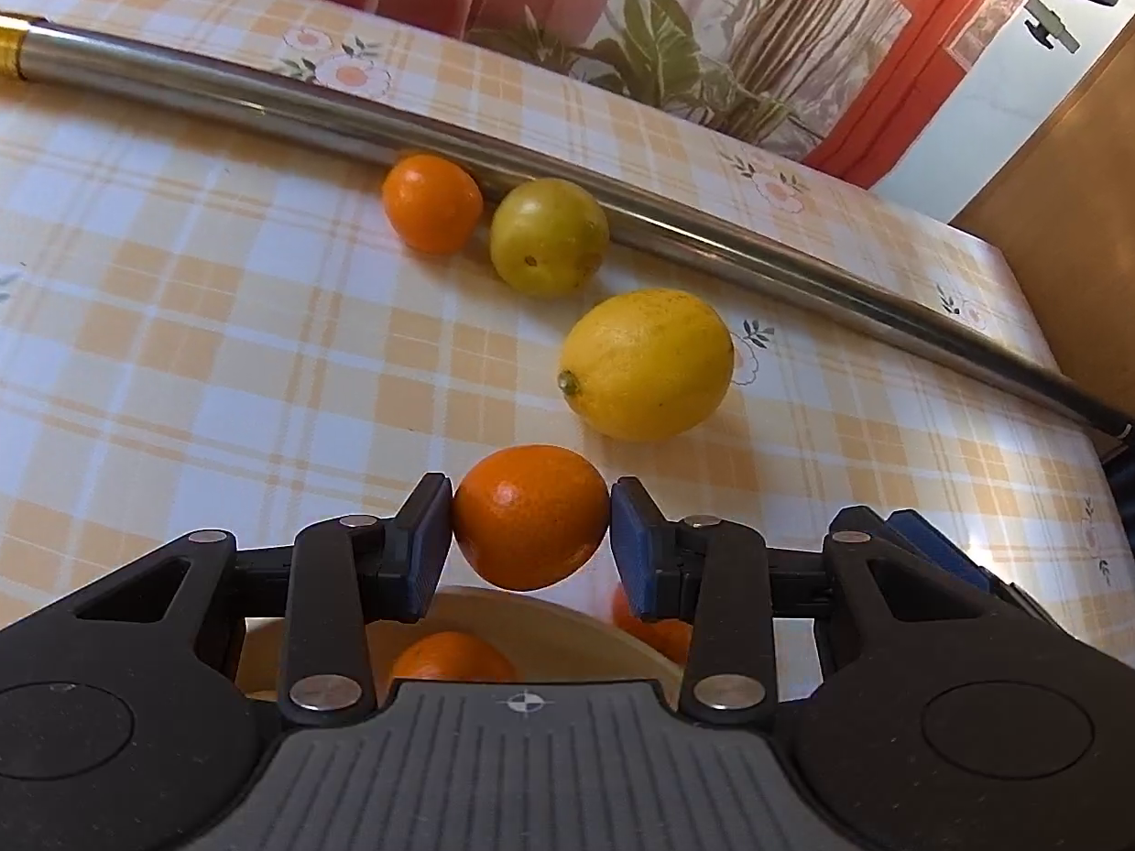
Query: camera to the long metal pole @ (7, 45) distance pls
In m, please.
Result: ~0.222 meters.
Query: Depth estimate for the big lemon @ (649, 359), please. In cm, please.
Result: ~21.9 centimeters.
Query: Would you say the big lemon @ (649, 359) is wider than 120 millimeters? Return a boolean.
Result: False
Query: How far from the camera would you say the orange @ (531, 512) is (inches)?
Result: ~5.1 inches.
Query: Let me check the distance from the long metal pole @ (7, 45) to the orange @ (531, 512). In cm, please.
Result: ~29.9 centimeters.
